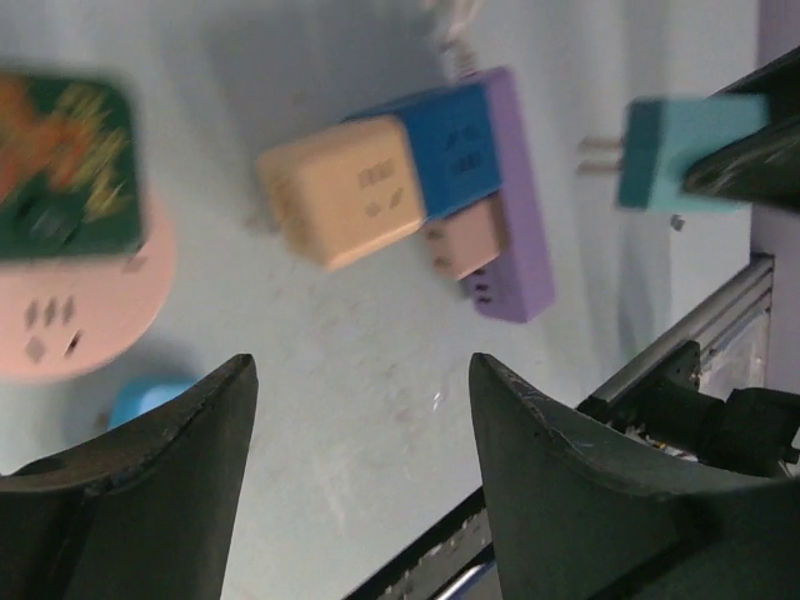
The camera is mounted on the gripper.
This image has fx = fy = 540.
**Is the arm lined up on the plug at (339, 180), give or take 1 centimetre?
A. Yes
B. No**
B

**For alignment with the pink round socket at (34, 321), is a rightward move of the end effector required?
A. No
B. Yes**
A

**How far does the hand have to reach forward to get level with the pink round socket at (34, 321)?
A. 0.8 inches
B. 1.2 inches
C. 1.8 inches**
C

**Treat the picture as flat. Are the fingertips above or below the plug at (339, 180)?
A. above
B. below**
B

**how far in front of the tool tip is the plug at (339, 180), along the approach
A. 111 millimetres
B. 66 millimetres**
A

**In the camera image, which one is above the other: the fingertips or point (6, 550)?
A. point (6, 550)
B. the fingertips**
B

